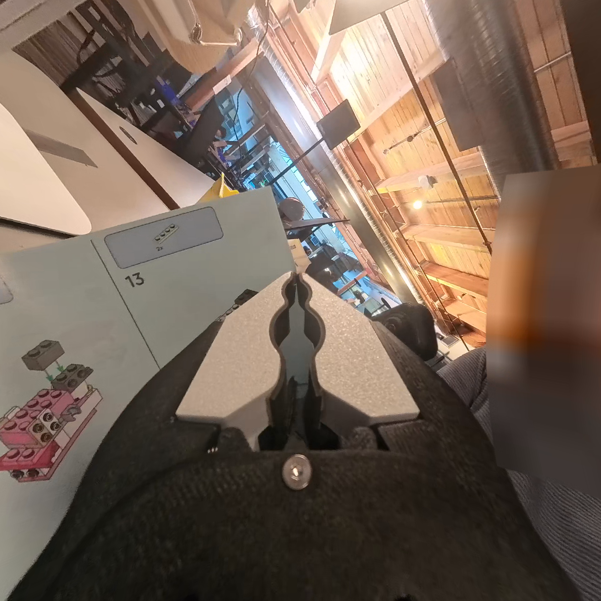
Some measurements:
In this picture, how far from the camera is the building-brick instruction booklet at pixel (195, 276)? Measure in cm. Use a full sentence.
The depth of the building-brick instruction booklet at pixel (195, 276) is 13.5cm.
What's the z-distance of pixel (404, 412) from the camera? Measure in cm. Use a full sentence.
The range from the camera to pixel (404, 412) is 6.5cm.
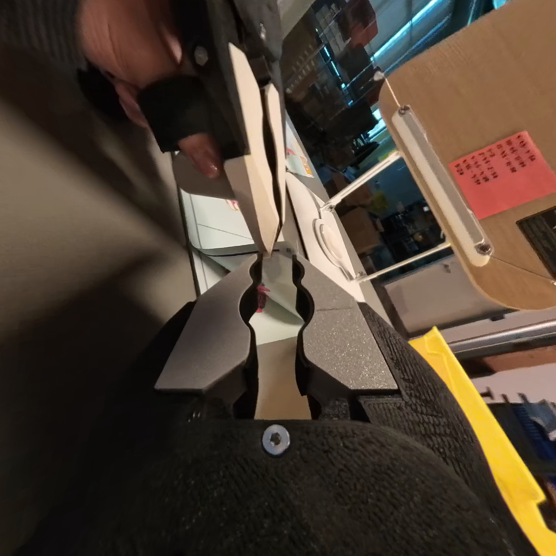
In this picture, how far from the camera is pixel (285, 223)? Measure in cm. Use a full sentence.
The depth of pixel (285, 223) is 29.6cm.
What's the z-distance of the wooden board at pixel (481, 90) from the camera? Measure in cm. Use a full sentence.
The range from the camera to the wooden board at pixel (481, 90) is 27.6cm.
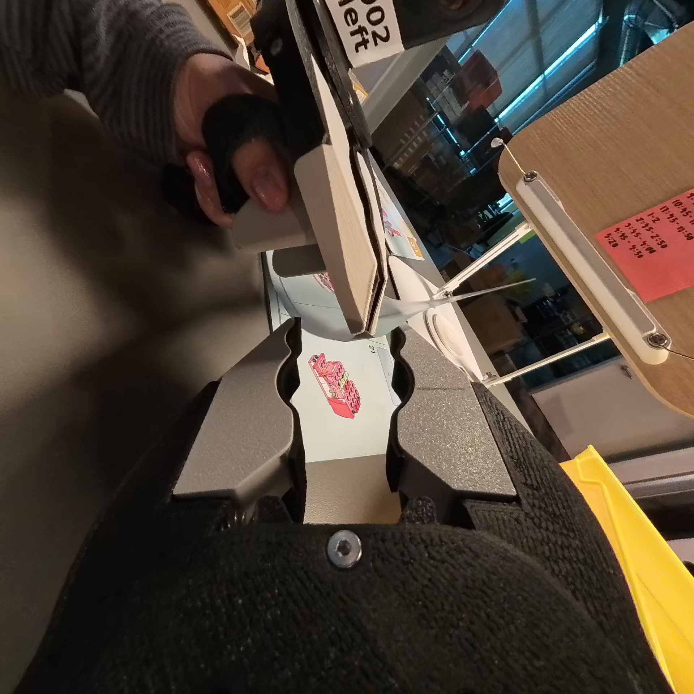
In this picture, how far from the camera is the grey table at pixel (145, 311)? Measure in cm. Use a full sentence.
The depth of the grey table at pixel (145, 311) is 13.4cm.
What's the z-distance of the wooden board at pixel (608, 157) from the camera? Measure in cm. Use a full sentence.
The range from the camera to the wooden board at pixel (608, 157) is 28.4cm.
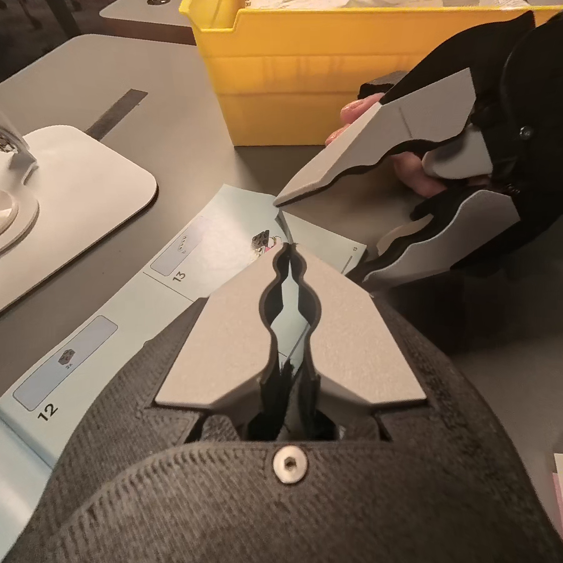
In this picture, how far from the camera is the yellow bin at pixel (321, 66)? Measure in cm. Use a full sentence.
The depth of the yellow bin at pixel (321, 66) is 19.0cm.
What's the z-distance of pixel (286, 312) from the camera? Measure in cm. Use a full sentence.
The range from the camera to pixel (286, 312) is 17.5cm.
